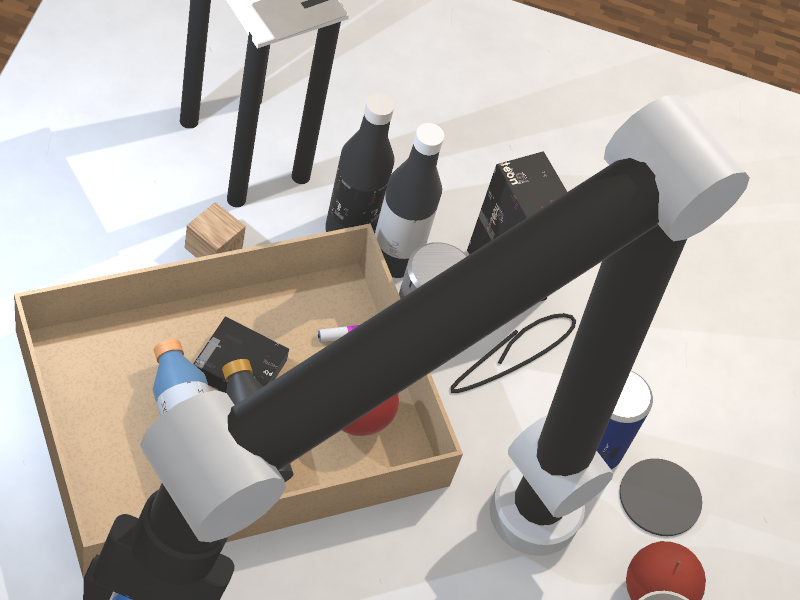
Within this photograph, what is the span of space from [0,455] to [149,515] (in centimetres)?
55.4

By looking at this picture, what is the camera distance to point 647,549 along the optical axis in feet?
5.87

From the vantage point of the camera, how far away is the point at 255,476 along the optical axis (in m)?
1.21

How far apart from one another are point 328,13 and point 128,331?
41.3 centimetres

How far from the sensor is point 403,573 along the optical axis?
179.5 cm

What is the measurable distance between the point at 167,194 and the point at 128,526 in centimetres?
74.3

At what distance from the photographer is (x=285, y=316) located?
193.8 cm

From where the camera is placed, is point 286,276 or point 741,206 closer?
point 286,276

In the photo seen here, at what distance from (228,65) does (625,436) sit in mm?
691

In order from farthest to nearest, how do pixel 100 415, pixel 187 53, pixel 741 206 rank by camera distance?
pixel 741 206 > pixel 187 53 > pixel 100 415

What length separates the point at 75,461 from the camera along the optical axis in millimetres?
1801

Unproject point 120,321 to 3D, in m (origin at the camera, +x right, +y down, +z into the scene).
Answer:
(-0.307, 0.024, 1.900)

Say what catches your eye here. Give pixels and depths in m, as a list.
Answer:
- box [237,347]: 1.874 m
- battery [334,333]: 1.920 m

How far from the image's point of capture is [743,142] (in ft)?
7.19

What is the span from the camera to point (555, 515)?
174.1cm

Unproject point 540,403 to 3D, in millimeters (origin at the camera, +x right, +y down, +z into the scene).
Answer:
(157, 116, 1934)

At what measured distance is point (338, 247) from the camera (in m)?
1.95

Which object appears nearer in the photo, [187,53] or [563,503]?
[563,503]
